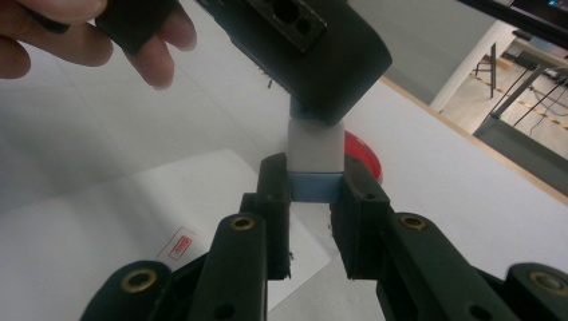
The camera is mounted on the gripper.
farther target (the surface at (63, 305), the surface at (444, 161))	surface at (444, 161)
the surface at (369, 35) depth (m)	0.077
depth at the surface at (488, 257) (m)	0.224
